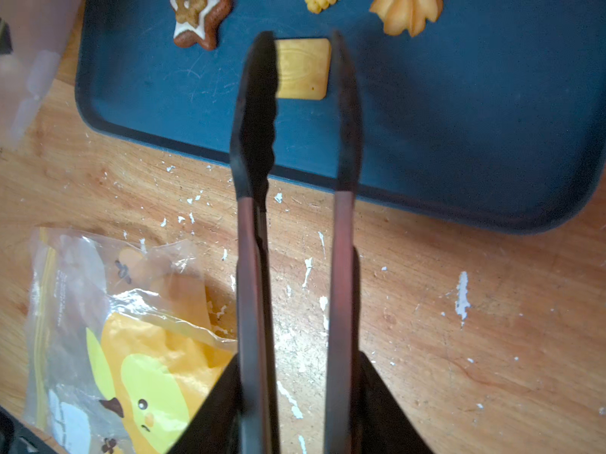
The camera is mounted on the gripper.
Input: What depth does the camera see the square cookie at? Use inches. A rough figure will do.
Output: 7 inches or so.
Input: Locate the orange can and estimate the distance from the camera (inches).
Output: There isn't an orange can in this view.
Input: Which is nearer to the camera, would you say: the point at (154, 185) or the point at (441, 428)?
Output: The point at (441, 428) is closer.
